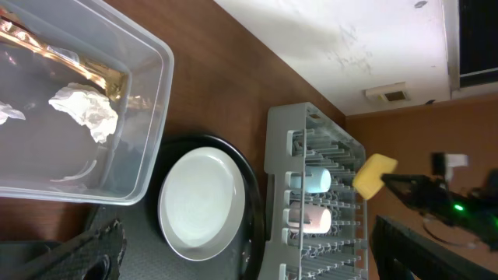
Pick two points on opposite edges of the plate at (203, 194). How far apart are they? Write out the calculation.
True span ≈ 18.6 cm
Opposite edges: (183, 257), (219, 150)
Apparent span = √((219 - 183)² + (257 - 150)²) = 113 px
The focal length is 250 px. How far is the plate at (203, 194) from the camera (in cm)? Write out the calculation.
Depth = focal length × true span / apparent span = 250 × 18.6 / 113 = 41.2 cm
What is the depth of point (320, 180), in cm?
59.3
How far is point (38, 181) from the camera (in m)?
0.271
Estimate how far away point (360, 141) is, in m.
1.059
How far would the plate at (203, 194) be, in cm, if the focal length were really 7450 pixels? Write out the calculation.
Depth = focal length × true span / apparent span = 7450 × 18.6 / 113 = 1226.3 cm
